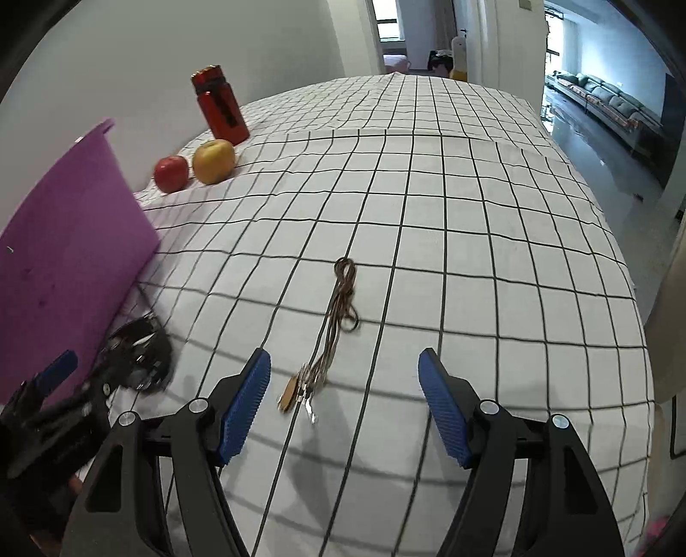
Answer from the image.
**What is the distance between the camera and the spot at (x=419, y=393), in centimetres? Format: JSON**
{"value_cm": 14.0}

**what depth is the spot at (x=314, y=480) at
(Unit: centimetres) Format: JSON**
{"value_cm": 12.0}

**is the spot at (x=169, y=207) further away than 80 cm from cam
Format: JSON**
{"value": false}

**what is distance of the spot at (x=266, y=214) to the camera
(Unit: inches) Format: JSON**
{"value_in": 10.3}

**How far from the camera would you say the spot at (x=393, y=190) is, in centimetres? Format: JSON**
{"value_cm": 24.9}

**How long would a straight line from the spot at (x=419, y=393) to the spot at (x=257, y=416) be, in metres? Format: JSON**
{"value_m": 0.101}

